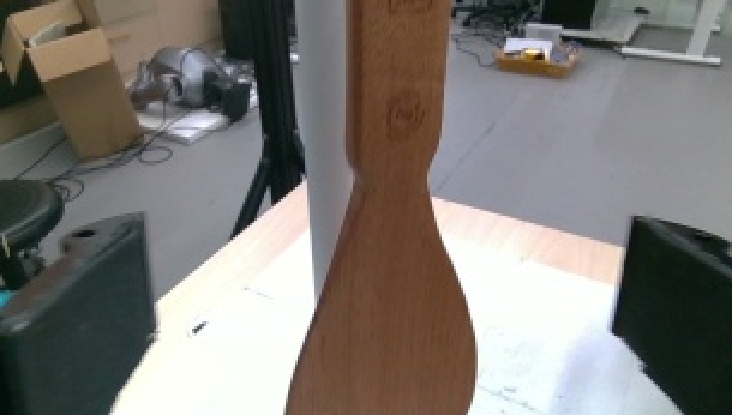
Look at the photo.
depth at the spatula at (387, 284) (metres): 0.15
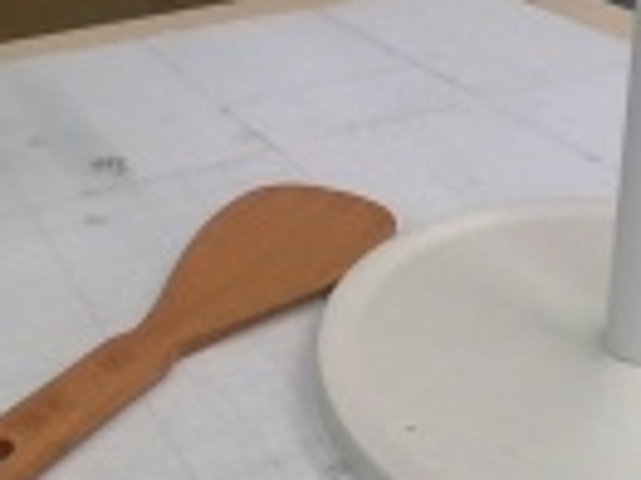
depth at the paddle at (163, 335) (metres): 0.37
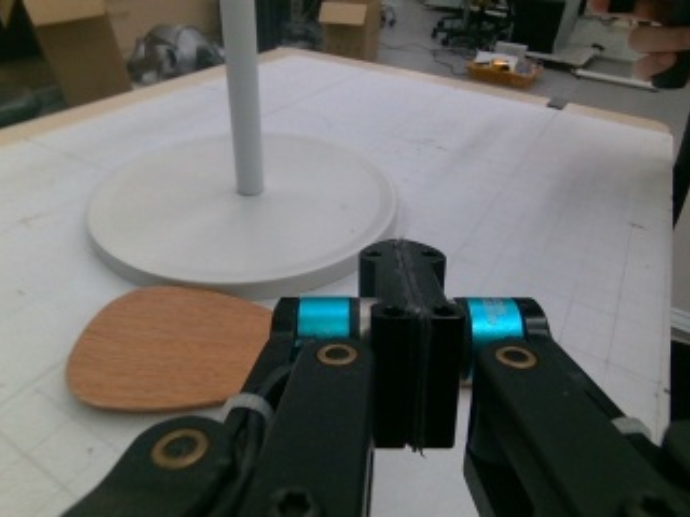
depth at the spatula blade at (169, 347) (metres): 0.21
